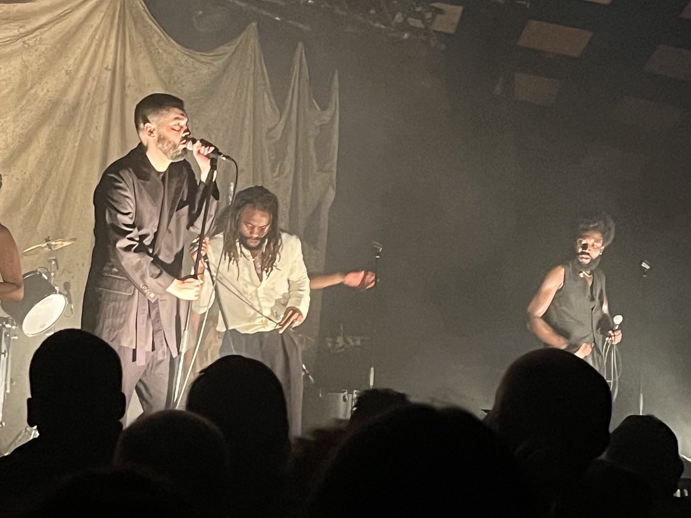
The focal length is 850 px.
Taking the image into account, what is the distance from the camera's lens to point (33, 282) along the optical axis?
22.4 feet

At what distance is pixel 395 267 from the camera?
8750 millimetres

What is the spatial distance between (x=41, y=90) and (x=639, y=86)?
255 inches

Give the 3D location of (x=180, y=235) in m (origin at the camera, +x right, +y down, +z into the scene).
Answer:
(-1.48, -0.21, 7.61)

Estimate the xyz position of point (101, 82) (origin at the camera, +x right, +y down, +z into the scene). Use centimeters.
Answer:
(-215, -155, 744)

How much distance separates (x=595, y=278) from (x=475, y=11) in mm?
3180

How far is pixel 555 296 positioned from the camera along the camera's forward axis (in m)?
9.17

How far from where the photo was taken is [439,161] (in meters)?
9.10

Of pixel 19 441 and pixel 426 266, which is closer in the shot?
pixel 19 441

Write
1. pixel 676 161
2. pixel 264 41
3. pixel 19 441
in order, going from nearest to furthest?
1. pixel 19 441
2. pixel 264 41
3. pixel 676 161

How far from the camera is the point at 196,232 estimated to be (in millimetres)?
7703

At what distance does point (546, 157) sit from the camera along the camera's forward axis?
9453mm

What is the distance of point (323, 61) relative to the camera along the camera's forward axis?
860cm

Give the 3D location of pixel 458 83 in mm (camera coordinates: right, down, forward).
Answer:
(1237, -1916, 9242)

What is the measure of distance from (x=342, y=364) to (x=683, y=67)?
5.27 meters

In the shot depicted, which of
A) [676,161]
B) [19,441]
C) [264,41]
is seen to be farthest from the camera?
[676,161]

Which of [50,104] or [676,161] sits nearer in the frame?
[50,104]

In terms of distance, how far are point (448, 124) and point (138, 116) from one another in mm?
3418

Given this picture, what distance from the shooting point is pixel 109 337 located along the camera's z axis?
23.3 feet

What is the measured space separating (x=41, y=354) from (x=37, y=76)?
5604 millimetres

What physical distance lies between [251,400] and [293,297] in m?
6.02

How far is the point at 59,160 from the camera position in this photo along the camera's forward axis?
23.8 ft
